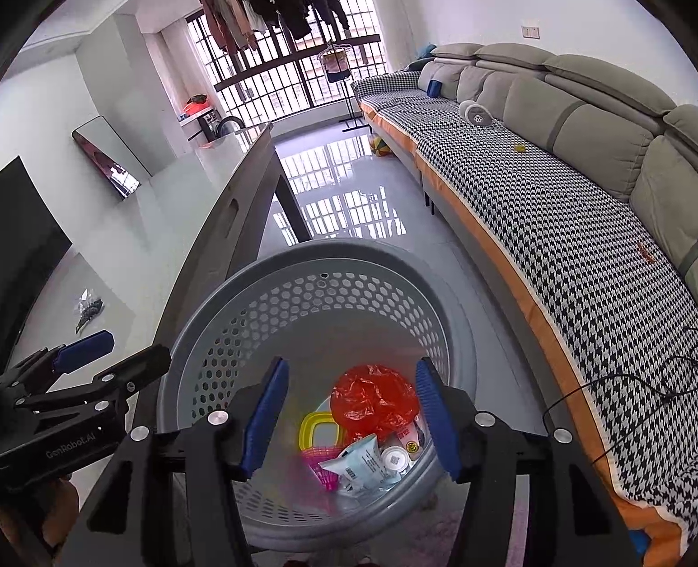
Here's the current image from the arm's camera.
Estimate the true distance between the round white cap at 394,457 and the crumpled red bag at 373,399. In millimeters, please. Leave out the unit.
102
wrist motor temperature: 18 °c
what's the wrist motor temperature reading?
18 °c
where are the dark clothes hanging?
they're hanging up high in front of the barred window.
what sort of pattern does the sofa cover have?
black and white houndstooth-style check
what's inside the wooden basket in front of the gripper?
the basket isn't wooden, it's grey plastic, and it holds a red bag and some other small bits.
